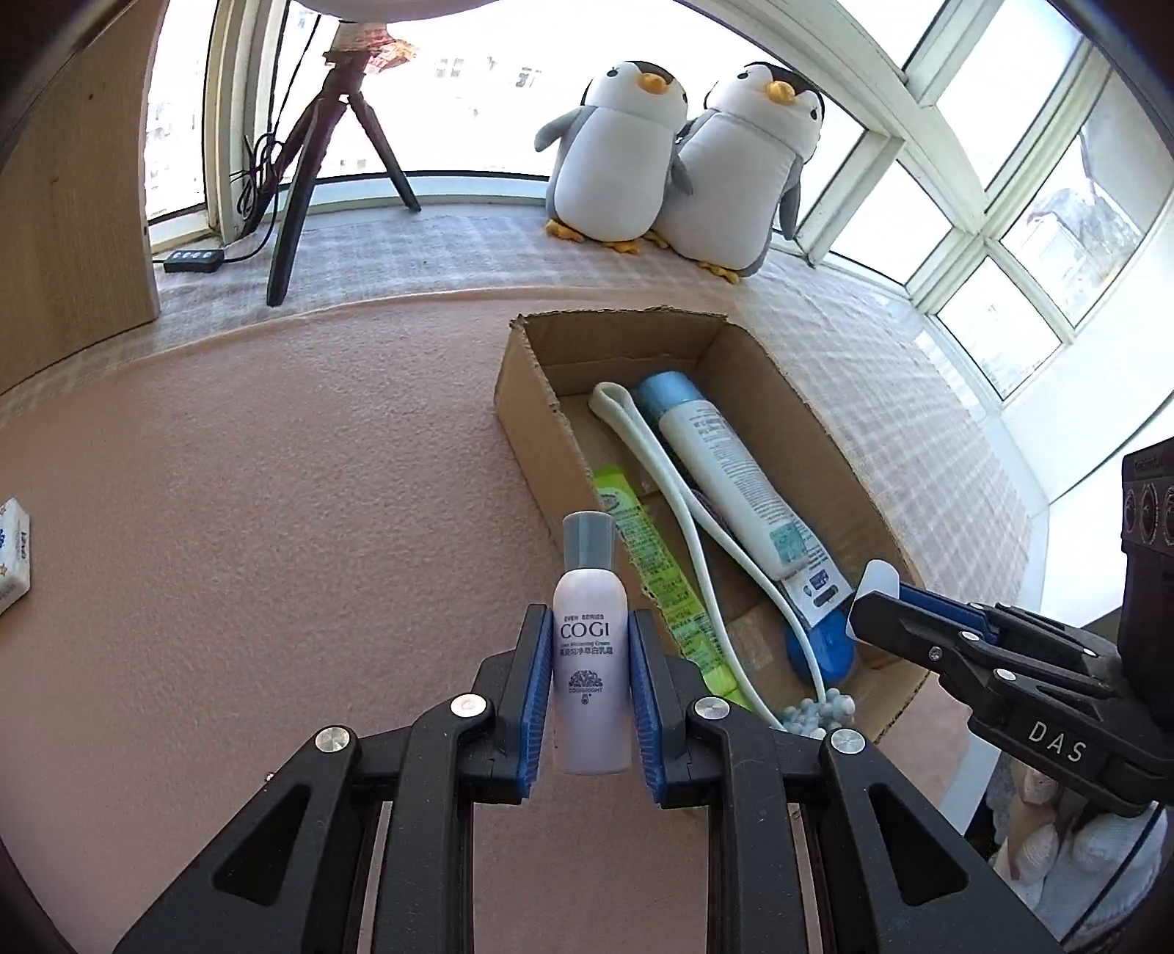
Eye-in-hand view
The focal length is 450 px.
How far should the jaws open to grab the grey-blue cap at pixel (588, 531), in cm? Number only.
1.4

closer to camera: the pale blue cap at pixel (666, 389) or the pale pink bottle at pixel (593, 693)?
pale pink bottle

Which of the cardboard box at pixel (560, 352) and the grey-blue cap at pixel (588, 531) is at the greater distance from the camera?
cardboard box

